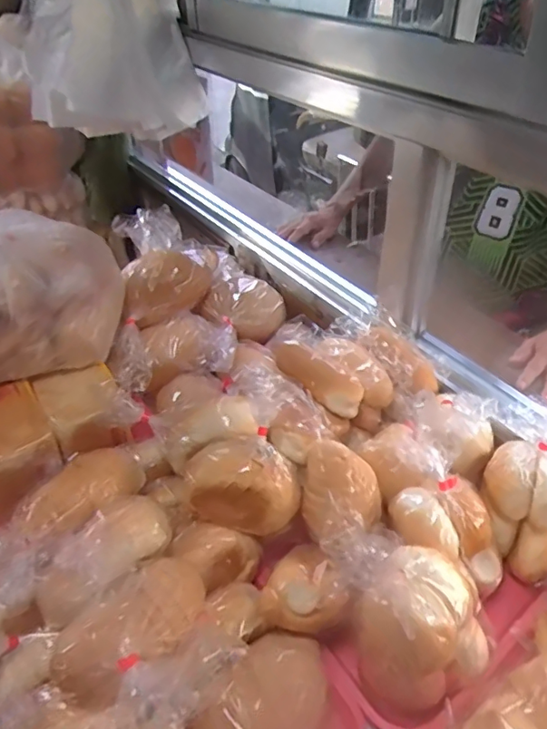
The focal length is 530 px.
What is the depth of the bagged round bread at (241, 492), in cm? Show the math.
Endpoints: (183, 486), (300, 486)
Actual span ≈ 12.6 cm
Span in the image = 300 - 183 = 117 px
Depth = focal length · actual span / span in the image = 530 · 12.6 / 117 = 57.1 cm
